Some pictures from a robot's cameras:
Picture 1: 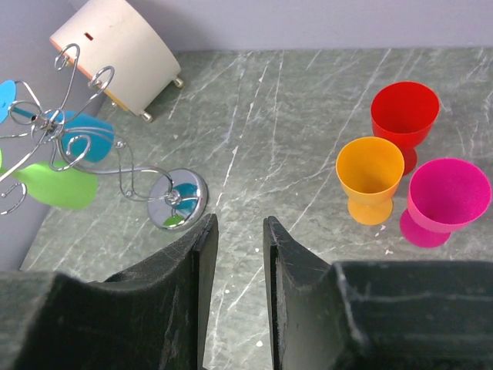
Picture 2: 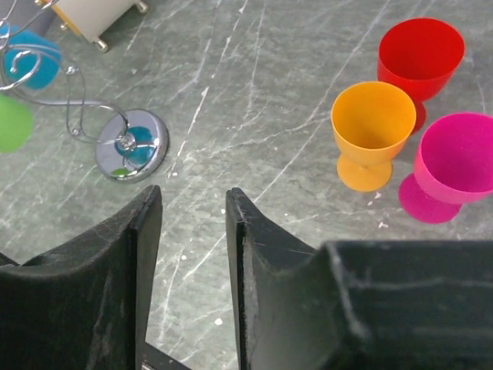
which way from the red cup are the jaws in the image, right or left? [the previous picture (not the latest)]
Left

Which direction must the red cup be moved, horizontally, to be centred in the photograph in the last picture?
Left

